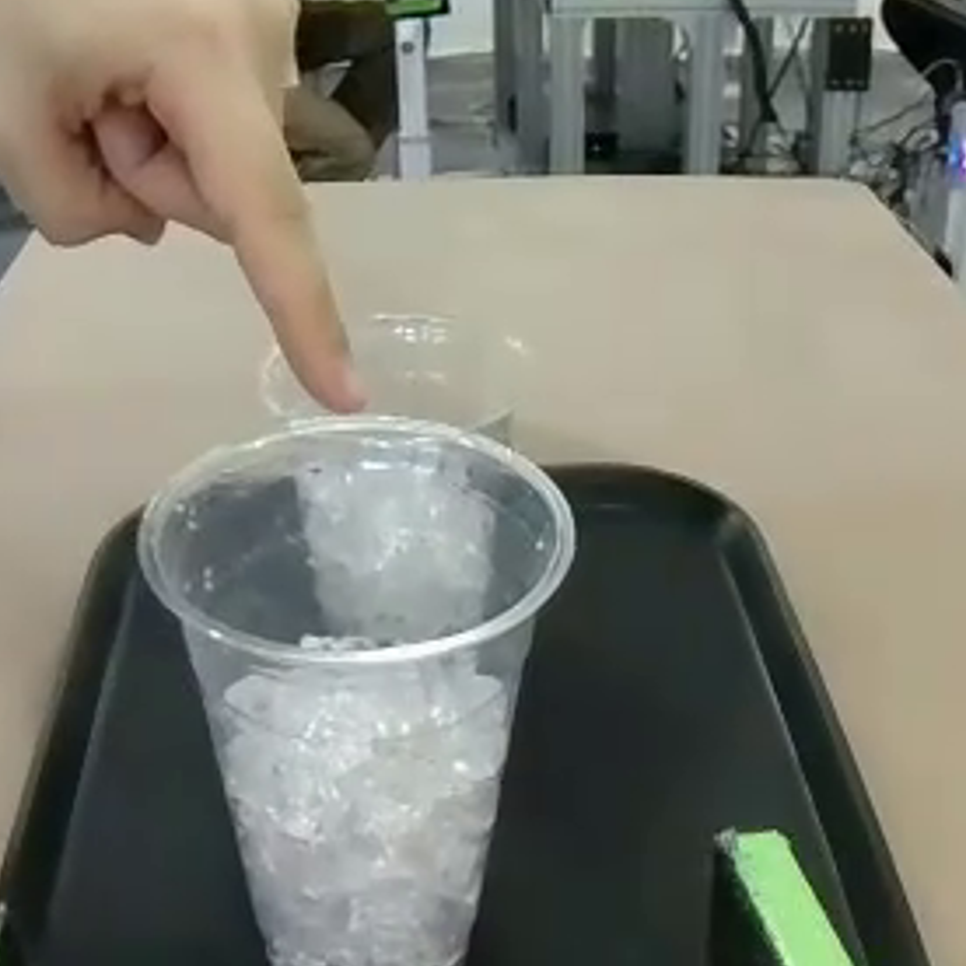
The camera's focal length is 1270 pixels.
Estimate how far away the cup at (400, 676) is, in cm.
32.1
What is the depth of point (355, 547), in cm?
31.2
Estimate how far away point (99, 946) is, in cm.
35.9
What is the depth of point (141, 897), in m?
0.37
